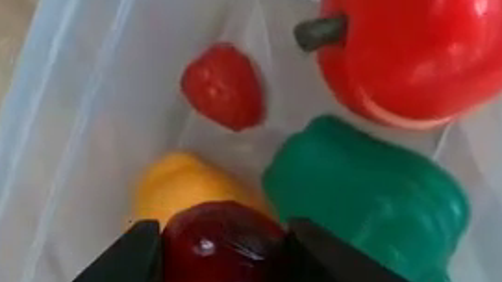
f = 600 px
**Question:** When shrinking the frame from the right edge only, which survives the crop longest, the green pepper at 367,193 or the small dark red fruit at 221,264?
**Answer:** the small dark red fruit

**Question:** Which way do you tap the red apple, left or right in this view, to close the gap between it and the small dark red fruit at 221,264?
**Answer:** left

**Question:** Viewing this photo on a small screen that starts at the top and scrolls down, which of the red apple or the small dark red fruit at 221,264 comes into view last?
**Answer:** the small dark red fruit

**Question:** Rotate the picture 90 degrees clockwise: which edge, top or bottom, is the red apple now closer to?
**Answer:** bottom

